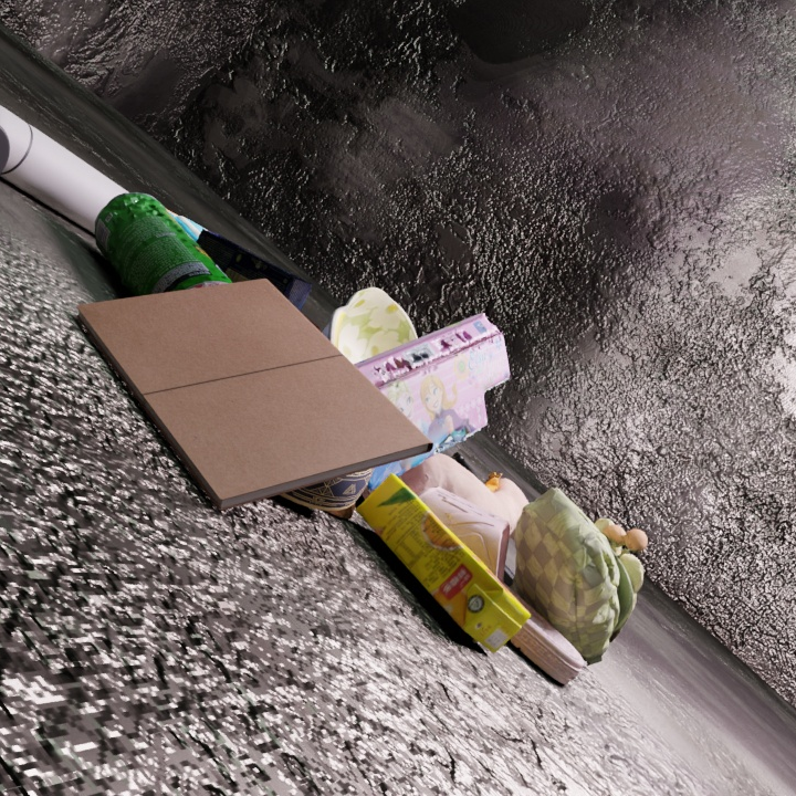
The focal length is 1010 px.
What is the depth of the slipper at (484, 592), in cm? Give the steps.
Edges: (371, 494), (568, 684)
True size across the line of sight ~ 22.0 cm
Size in the image = sqrt((568 - 371)**2 + (684 - 494)**2) = 274 px
Depth = focal length * true size / size in the image = 1010 * 22.0 / 274 = 81.1 cm
